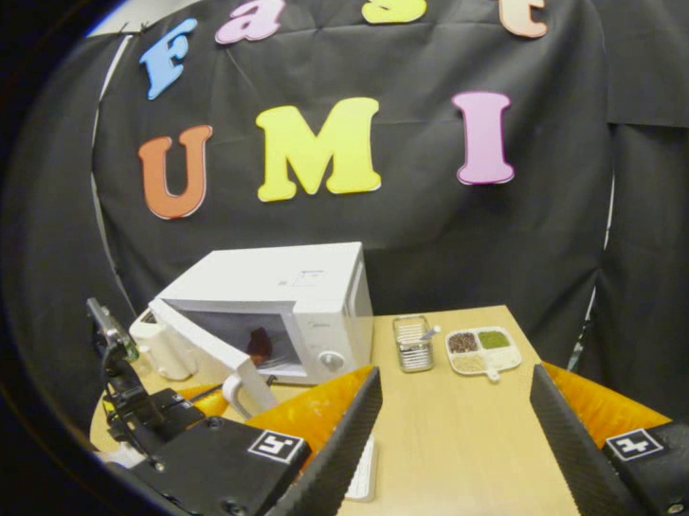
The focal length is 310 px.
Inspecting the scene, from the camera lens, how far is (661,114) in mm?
365

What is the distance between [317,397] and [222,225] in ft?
3.00

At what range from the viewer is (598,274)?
2.564 feet

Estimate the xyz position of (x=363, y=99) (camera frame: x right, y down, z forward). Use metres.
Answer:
(0.019, -0.509, 0.770)

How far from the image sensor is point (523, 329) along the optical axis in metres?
0.90

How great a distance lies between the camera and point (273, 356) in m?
0.66

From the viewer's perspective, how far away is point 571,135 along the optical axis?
667mm

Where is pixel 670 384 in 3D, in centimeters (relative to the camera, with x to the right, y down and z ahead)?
(83.2, 43.1, 38.9)

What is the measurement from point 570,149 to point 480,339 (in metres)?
0.71

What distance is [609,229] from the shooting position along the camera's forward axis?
0.70m

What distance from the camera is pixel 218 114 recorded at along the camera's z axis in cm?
81.5

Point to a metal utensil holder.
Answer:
[411,343]

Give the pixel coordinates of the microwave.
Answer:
[281,298]

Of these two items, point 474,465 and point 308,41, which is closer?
point 474,465

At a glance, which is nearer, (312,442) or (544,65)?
(312,442)

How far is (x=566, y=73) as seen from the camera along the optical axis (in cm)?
59.3

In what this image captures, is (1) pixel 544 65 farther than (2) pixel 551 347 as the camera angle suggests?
No

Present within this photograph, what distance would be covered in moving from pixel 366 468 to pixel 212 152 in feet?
3.21

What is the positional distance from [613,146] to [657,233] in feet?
1.19
